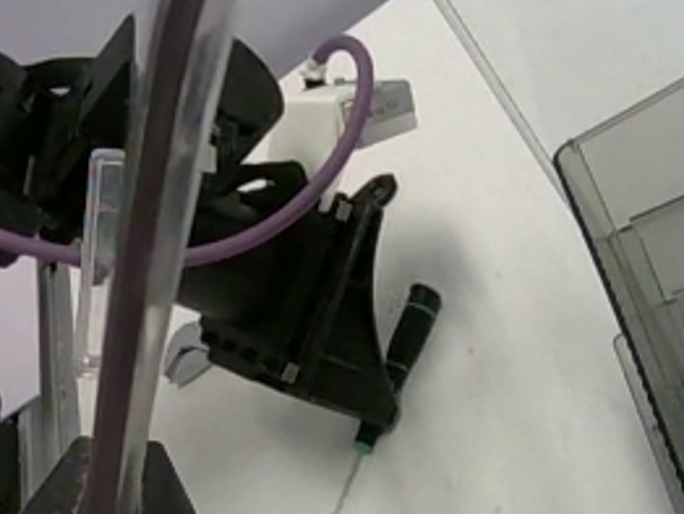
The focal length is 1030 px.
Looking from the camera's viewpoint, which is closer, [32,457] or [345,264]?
[345,264]

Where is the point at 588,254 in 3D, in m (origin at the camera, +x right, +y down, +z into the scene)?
(0.123, 0.000, 0.552)

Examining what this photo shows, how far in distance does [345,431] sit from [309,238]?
0.14 metres

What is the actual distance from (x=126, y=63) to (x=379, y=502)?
25.9 cm

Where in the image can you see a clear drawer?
(191,19)

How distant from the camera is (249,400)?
619 mm

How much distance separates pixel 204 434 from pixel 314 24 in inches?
14.44

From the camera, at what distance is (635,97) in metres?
0.60

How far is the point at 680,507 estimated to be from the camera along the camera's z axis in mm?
444

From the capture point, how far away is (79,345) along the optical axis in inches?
29.36

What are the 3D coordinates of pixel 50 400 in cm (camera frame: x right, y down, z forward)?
(-21.3, 10.5, 72.4)

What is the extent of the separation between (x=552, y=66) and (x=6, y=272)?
0.49m

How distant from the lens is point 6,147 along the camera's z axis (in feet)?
1.30

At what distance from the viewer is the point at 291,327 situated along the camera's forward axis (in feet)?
1.57

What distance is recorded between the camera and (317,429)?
57.4 cm

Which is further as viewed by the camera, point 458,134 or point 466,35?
point 466,35

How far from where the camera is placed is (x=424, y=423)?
53.9cm

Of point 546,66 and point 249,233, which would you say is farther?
point 546,66
